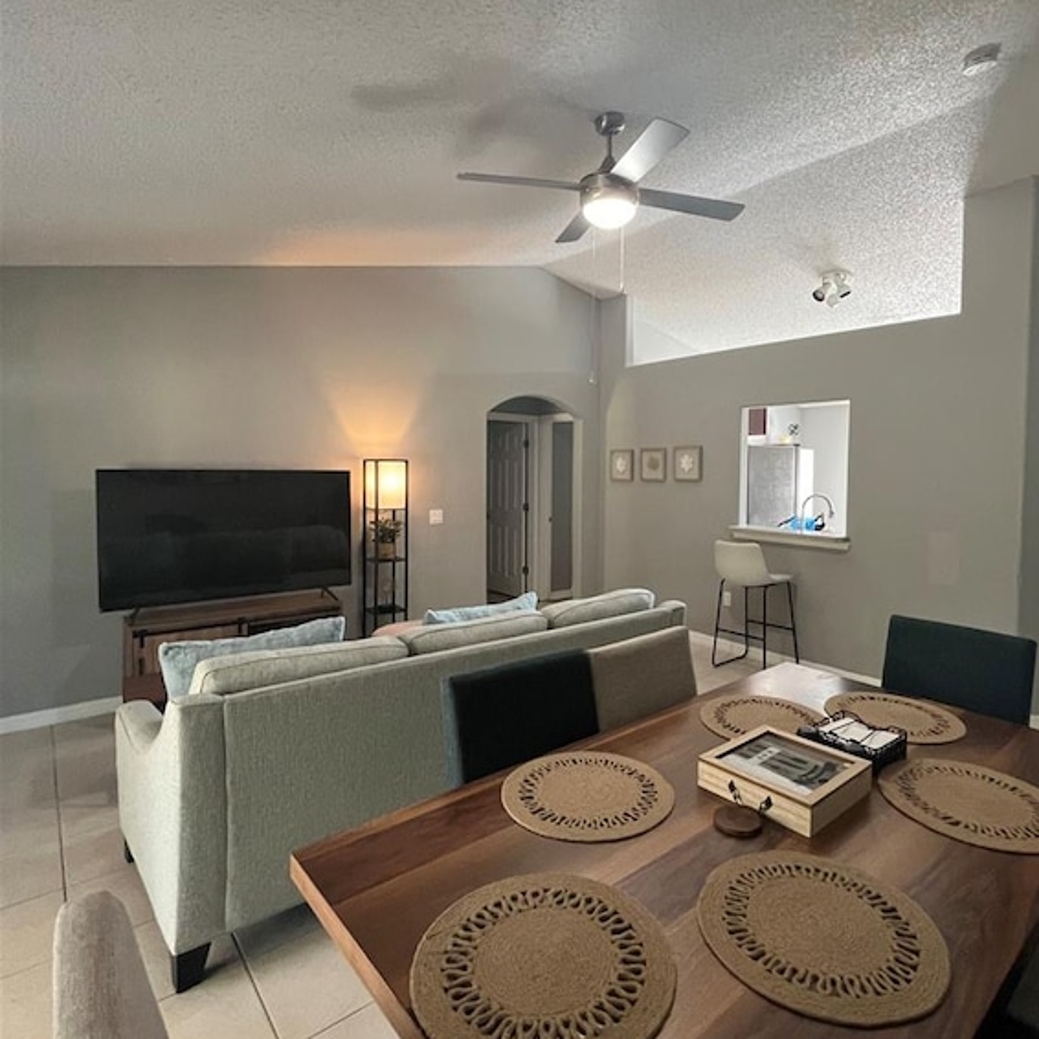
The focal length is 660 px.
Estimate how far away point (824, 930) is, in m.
0.924
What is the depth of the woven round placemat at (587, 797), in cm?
130.3
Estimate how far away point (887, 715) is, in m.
1.737
